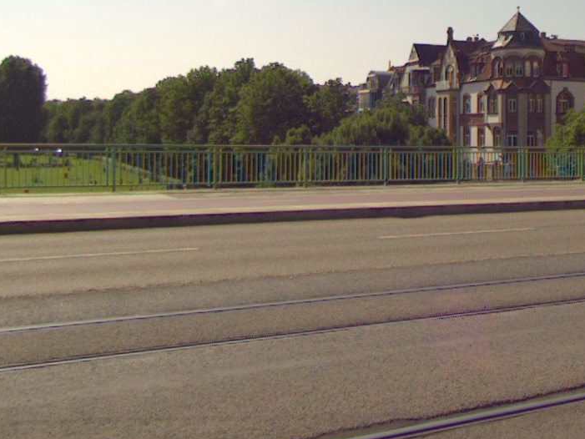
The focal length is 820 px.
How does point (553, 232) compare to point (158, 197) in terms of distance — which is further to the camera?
point (158, 197)

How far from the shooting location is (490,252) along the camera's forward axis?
9263 millimetres

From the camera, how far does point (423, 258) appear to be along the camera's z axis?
29.1ft

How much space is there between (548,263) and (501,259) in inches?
19.7

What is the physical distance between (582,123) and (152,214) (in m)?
63.7

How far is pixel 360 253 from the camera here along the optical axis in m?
10.0

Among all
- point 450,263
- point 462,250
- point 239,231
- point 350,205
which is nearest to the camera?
point 450,263

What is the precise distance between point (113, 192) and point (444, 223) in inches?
290

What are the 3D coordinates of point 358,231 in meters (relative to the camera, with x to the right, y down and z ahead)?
(1.03, 0.17, 12.59)

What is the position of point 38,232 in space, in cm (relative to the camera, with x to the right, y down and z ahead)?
(-366, 15, 1252)

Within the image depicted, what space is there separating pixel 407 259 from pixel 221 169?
12.4 m

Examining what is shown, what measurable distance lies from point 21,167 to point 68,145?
1.08 m

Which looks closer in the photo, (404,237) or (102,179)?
(404,237)

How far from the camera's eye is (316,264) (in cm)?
856

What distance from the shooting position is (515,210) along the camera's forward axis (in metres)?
15.9

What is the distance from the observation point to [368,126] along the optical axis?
46285 millimetres

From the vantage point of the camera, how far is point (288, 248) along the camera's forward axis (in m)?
10.7

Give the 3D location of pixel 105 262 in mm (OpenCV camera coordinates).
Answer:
(-2064, 436, 9552)

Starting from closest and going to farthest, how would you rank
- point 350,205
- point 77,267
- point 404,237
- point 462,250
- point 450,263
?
point 450,263 → point 77,267 → point 462,250 → point 404,237 → point 350,205

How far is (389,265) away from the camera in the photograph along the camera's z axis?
329 inches

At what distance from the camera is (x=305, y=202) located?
51.8 ft

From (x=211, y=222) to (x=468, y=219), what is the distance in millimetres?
4423
